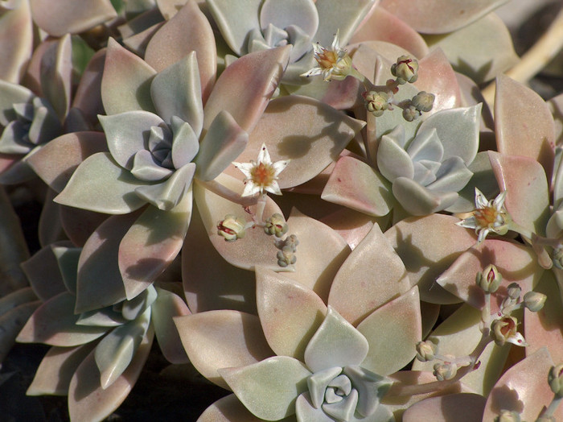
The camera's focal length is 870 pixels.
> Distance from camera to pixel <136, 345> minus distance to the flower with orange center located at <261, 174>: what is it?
Pixel <136, 345> is farther by 1.8 in.
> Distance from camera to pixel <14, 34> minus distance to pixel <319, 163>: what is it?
Pixel <14, 34> is farther by 3.0 in.
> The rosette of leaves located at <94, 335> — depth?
12.0 in.
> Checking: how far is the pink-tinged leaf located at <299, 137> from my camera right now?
11.2 in or so.
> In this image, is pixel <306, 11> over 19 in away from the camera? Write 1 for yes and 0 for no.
0
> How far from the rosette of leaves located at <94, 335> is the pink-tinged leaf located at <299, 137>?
Best guess: 4.0 in.
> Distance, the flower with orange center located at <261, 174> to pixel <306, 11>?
Close to 3.2 in.
